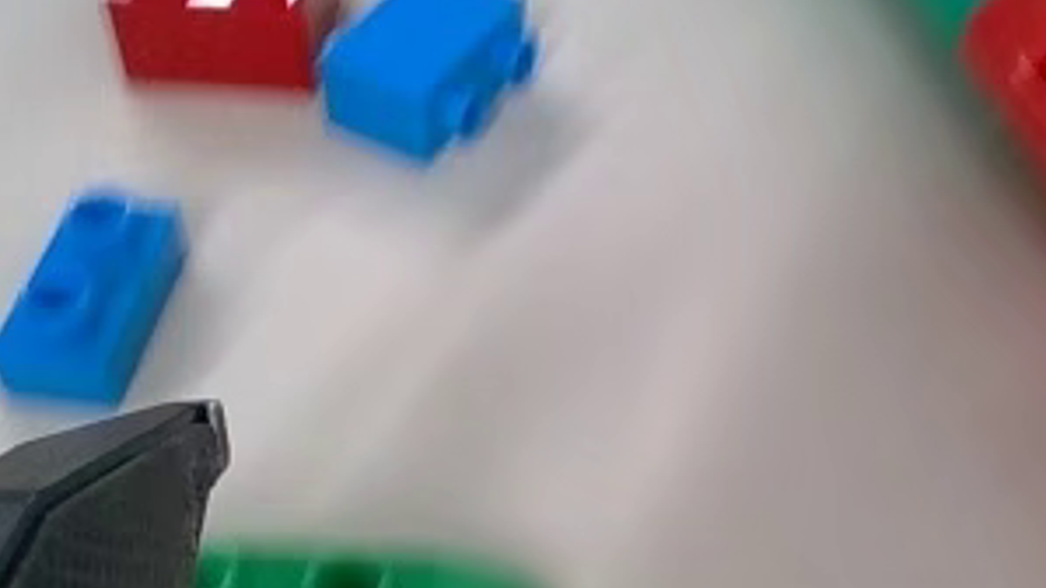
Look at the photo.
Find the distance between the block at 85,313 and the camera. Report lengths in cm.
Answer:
Its depth is about 17.7 cm.
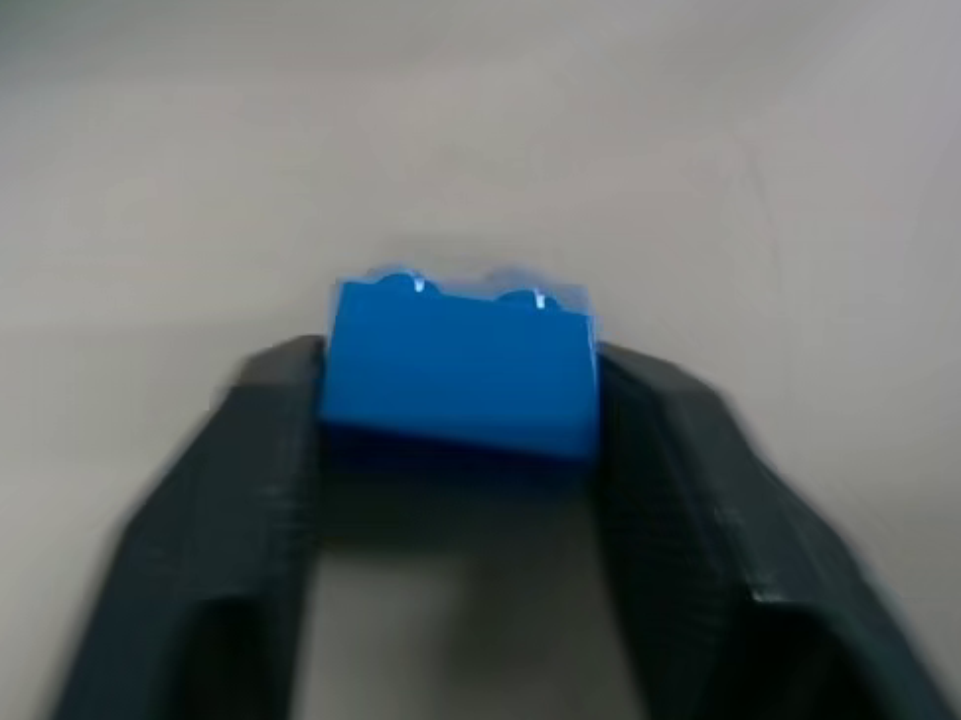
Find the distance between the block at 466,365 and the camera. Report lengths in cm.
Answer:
Its depth is about 9.0 cm.
